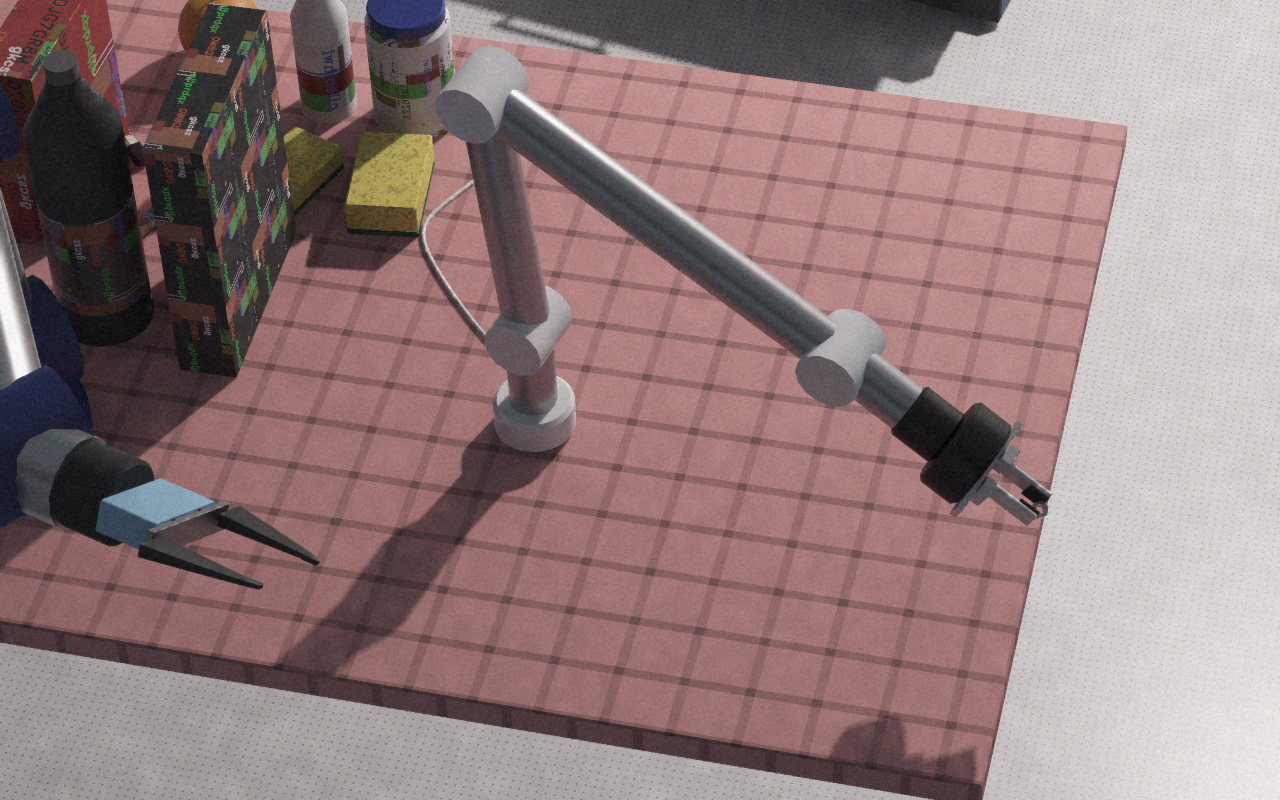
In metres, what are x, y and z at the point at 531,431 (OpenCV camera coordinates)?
(-0.097, 0.028, 3.359)

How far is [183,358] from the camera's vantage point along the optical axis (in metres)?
3.455

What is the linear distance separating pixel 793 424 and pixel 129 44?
848mm

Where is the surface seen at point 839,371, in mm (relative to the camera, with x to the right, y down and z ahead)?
(165, -24, 3127)

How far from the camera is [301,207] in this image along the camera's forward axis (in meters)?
3.610

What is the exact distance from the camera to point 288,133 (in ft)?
11.960

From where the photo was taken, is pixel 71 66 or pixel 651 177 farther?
pixel 651 177

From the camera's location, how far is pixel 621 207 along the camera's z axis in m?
3.127

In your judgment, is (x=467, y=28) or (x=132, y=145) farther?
(x=467, y=28)

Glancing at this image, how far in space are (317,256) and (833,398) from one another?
638 millimetres

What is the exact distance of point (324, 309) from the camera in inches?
138.49

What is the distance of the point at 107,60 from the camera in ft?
11.817

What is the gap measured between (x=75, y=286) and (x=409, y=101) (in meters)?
0.395

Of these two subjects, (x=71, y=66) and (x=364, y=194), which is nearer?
(x=71, y=66)

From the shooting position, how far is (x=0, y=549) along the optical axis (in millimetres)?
3322

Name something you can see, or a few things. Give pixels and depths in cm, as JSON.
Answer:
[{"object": "plug", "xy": [135, 150], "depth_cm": 365.7}, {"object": "jar", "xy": [408, 63], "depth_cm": 359.6}]

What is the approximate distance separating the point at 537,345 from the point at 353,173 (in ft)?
1.294

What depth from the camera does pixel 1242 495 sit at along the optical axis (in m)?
4.465
